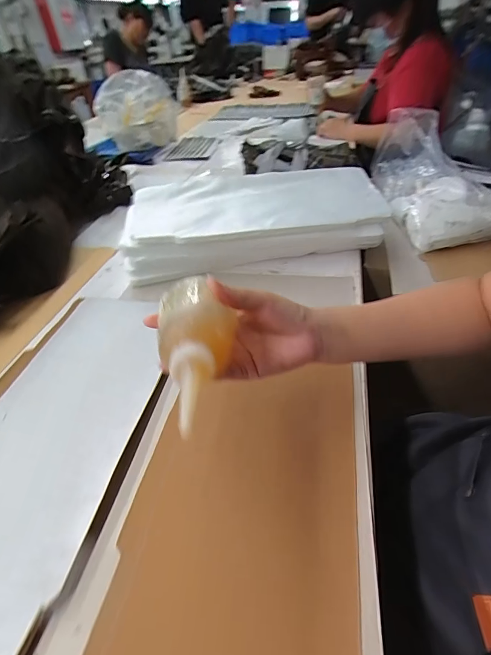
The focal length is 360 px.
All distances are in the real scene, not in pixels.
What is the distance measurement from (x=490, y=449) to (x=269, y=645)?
30.0cm

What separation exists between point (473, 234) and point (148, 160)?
0.874 m

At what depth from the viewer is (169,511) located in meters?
0.316

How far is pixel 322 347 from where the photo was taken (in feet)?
1.147

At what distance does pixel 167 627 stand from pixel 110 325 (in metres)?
0.351

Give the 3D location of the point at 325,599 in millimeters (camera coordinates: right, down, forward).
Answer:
(63, 215, 284)

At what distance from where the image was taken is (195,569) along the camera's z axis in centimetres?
29.8

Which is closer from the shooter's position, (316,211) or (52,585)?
(52,585)

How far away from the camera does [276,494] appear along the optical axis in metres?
0.329

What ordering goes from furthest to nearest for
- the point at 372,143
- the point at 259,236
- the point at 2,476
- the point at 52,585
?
the point at 372,143
the point at 259,236
the point at 2,476
the point at 52,585

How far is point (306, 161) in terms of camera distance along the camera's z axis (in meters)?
0.815

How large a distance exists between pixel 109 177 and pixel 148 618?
2.748ft

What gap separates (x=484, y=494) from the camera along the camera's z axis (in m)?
0.354

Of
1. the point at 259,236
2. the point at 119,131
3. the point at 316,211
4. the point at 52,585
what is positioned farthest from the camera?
the point at 119,131

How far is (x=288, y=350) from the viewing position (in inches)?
13.35

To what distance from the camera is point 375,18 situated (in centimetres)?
119.6

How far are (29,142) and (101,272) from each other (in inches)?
10.48

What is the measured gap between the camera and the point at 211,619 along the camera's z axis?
277 mm

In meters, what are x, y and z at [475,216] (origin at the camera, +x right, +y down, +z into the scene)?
(0.405, -0.196, 0.633)

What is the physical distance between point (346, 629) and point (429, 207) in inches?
26.15

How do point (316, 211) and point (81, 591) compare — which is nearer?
point (81, 591)

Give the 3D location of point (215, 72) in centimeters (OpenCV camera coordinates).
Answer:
(-18.0, -153.8, 216.0)

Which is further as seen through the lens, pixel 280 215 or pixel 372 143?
pixel 372 143
